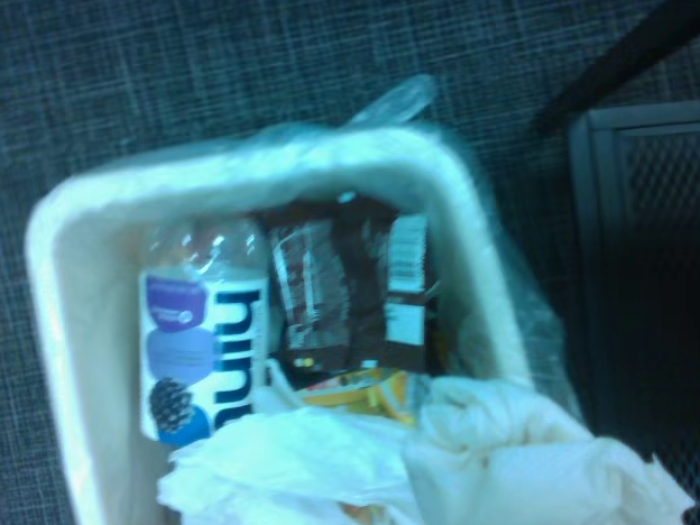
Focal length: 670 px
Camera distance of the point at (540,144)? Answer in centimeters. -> 66.6 cm
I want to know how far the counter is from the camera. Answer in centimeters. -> not visible
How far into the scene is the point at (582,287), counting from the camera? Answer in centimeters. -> 63.2 cm
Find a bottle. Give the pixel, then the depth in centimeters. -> (201,351), 37.1 cm
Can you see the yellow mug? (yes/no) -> no
